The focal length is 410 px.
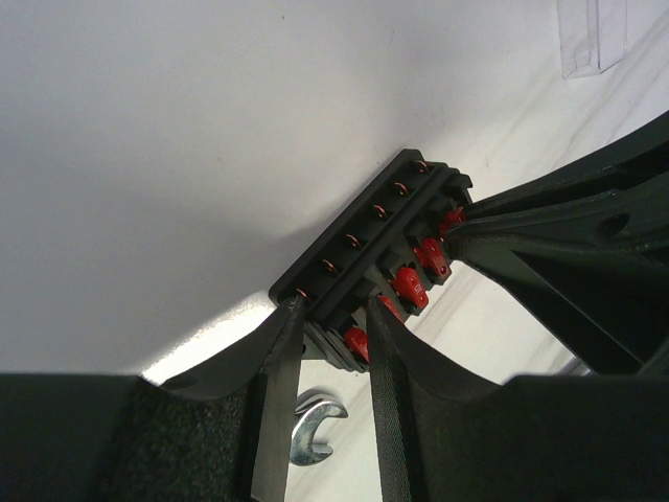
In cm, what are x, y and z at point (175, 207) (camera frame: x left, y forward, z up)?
(5.3, 13.5, 1.5)

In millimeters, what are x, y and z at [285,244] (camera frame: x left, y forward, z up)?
(19, 161, 3)

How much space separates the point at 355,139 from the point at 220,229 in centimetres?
6.8

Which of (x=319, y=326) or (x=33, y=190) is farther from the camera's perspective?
(x=319, y=326)

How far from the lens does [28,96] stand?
108 mm

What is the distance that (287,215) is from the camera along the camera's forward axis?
16.0cm

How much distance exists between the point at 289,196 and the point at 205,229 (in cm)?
3.5

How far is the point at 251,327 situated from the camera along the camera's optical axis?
160 mm

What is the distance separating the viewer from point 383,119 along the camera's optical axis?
0.18 meters

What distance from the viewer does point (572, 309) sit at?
13.5cm

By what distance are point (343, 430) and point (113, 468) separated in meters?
0.18

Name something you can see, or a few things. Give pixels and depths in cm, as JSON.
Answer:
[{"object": "fuse box", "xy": [366, 246], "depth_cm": 15.7}]

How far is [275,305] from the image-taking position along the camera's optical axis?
164 millimetres

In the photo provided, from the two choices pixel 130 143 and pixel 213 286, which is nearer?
pixel 130 143

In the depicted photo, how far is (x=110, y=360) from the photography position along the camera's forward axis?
132 millimetres

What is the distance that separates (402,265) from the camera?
0.16 meters

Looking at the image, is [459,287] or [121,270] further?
[459,287]

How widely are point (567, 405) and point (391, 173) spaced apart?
0.15 m
